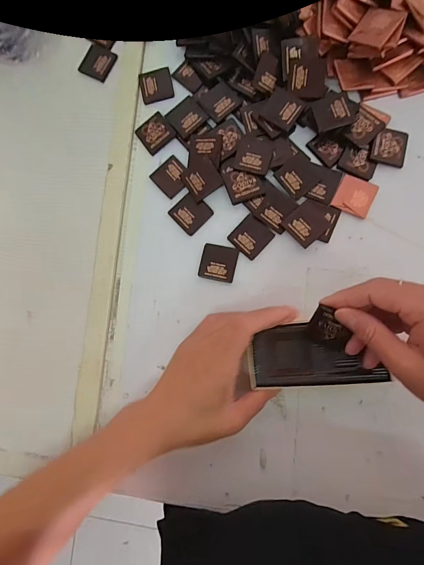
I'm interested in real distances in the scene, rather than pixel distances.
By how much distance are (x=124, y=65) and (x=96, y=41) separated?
0.155 feet

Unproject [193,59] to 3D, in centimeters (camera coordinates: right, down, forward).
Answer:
(-1.9, -23.3, 35.5)

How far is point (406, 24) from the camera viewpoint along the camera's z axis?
305 mm

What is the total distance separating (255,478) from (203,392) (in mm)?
115

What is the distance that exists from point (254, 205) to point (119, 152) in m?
0.16

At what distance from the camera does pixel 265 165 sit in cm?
32.8

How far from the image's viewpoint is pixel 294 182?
32.3 cm

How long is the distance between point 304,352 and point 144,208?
21.1cm

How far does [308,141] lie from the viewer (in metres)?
0.34

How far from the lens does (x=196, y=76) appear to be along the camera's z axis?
1.173 feet

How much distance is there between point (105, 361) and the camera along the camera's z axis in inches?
13.38

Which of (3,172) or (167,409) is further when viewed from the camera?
(3,172)

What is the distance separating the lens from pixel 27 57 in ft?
1.24

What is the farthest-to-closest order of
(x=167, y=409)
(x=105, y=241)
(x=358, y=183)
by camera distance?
(x=105, y=241), (x=358, y=183), (x=167, y=409)

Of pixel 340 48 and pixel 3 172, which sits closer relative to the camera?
pixel 340 48

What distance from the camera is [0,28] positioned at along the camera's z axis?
351 mm

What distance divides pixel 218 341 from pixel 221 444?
0.382 feet

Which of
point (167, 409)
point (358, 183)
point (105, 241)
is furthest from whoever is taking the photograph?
point (105, 241)

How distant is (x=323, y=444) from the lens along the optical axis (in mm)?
307

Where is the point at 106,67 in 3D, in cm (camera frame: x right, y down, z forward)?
(-11.5, -23.5, 37.1)

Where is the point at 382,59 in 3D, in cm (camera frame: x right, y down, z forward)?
(15.6, -20.5, 31.2)

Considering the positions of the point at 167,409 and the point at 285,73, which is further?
the point at 285,73

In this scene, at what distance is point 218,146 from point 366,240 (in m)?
0.17
